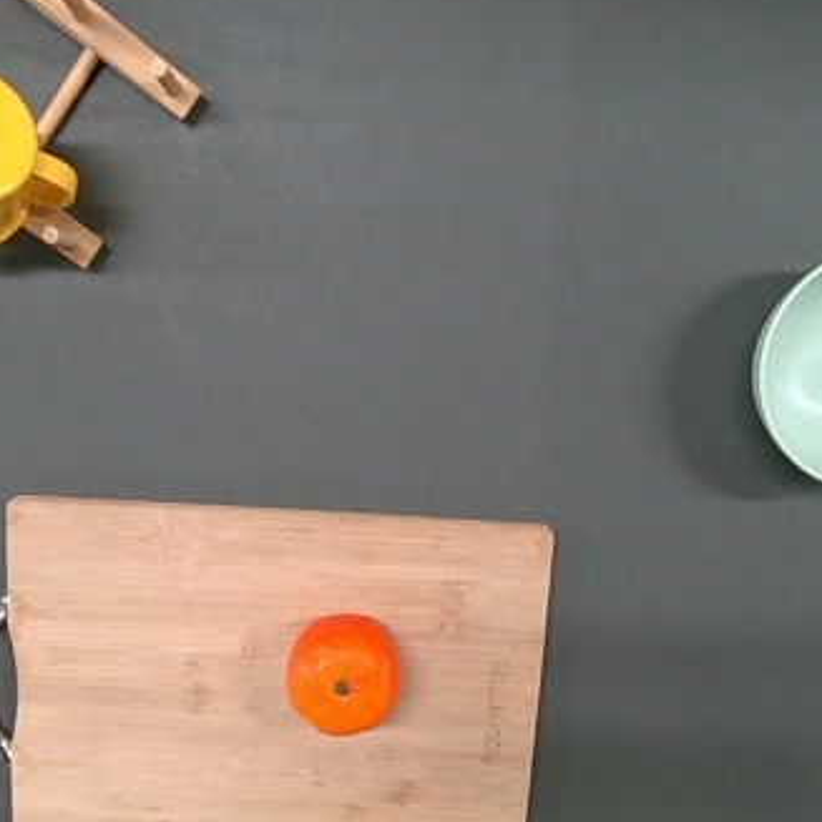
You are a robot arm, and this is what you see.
(1) Could the robot's hand more easily wrap fully around the bamboo cutting board at 167,752 than around the orange at 345,657?
Solution: no
(2) When resizing the outline of the orange at 345,657 to match the bamboo cutting board at 167,752, would a scale factor above 1 be an error?
Solution: no
(3) To approach the bamboo cutting board at 167,752, should a gripper at the image's centre head right or left in the picture?
Solution: left
